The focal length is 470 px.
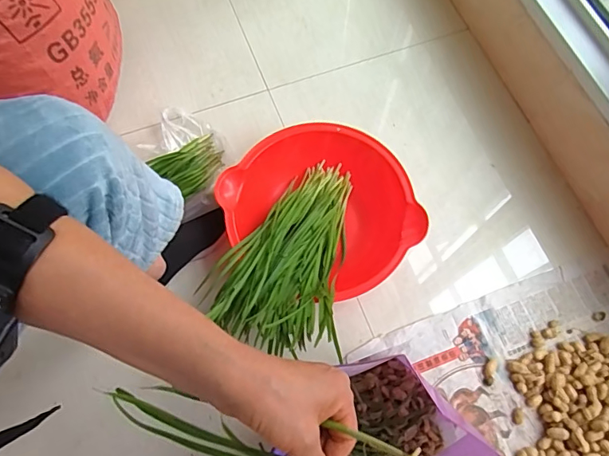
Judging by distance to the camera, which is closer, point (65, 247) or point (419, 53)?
point (65, 247)

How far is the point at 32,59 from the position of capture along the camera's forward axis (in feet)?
2.076

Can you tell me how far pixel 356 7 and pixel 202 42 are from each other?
38.7cm

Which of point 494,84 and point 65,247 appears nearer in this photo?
point 65,247

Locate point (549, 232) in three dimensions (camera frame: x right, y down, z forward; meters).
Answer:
(0.443, 0.008, 0.831)

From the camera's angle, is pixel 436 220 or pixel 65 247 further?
pixel 436 220

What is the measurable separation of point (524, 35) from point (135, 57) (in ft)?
2.490

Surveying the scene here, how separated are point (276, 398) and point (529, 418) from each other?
23.32 inches

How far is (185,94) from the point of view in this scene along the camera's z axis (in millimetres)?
923

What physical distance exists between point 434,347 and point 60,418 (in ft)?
1.927

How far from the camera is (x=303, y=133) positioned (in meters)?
0.794

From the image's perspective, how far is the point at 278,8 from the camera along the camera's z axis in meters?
1.020

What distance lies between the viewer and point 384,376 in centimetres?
69.9

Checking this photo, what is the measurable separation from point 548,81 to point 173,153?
68.9 centimetres

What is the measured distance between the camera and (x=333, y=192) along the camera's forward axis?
2.613ft

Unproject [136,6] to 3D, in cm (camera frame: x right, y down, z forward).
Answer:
(-36.1, -47.6, 101.0)

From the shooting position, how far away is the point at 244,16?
0.996m

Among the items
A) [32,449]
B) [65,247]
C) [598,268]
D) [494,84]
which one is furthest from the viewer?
[494,84]

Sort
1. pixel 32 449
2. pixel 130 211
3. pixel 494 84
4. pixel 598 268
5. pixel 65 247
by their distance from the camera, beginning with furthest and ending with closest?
pixel 494 84
pixel 598 268
pixel 32 449
pixel 130 211
pixel 65 247

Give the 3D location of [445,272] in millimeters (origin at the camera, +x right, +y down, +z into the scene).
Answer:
(242, 76, 797)

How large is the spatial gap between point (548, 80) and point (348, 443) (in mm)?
767

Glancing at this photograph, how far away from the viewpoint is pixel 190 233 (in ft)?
2.559

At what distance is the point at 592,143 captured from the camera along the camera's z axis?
77.0 cm
